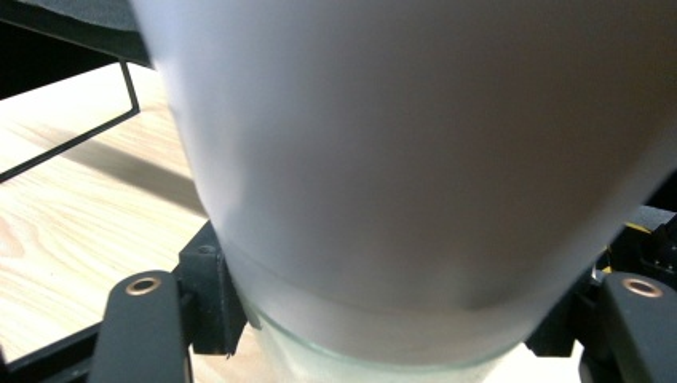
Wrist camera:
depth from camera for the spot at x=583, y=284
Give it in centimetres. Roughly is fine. Around 7 cm.
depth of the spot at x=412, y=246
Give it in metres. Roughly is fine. Somewhere near 0.05 m.
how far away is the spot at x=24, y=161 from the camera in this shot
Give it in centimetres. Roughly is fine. The camera is 40 cm from the spot at x=24, y=161.
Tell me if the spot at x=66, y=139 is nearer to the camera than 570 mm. yes
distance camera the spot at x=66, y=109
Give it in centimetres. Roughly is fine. Around 48 cm.
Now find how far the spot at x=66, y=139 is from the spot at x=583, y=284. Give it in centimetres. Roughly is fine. Roughly 54 cm.
